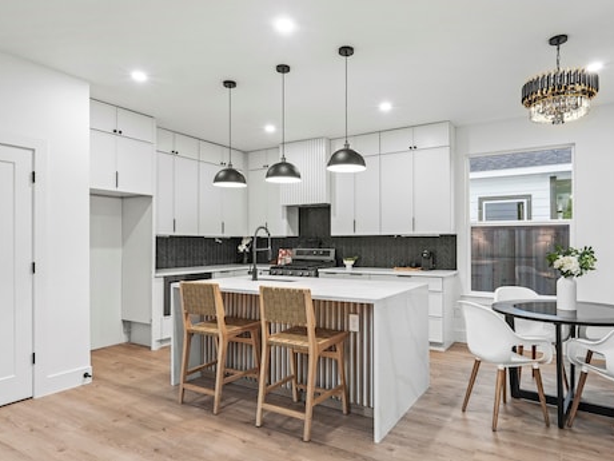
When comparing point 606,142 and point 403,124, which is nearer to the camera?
point 606,142

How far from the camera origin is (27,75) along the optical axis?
354 cm

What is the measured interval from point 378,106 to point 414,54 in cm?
126

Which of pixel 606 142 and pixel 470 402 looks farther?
pixel 606 142

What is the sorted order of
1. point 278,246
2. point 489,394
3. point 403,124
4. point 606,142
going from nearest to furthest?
1. point 489,394
2. point 606,142
3. point 403,124
4. point 278,246

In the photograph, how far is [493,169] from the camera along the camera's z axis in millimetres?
5100

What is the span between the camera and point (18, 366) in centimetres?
342

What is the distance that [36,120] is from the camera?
3.59 metres

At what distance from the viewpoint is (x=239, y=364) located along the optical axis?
3.81 m

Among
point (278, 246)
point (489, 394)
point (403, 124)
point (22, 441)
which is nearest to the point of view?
point (22, 441)

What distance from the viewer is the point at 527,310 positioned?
2843 mm

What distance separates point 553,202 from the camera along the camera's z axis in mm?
4670

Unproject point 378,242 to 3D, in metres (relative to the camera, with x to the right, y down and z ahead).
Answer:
(1.04, 0.18, 5.93)

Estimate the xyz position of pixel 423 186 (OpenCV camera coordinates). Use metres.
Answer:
(1.49, -0.55, 5.18)

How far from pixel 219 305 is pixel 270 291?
524 millimetres

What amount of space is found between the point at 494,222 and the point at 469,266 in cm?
63

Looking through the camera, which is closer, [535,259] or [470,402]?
[470,402]

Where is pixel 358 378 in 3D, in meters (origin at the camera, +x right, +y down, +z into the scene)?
(0.39, 1.10, 3.03)

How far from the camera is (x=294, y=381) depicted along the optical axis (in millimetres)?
3145

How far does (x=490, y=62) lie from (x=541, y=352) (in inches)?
112

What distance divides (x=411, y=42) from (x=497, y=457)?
2.85 m

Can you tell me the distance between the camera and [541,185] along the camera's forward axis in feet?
15.6

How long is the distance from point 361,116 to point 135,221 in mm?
3031
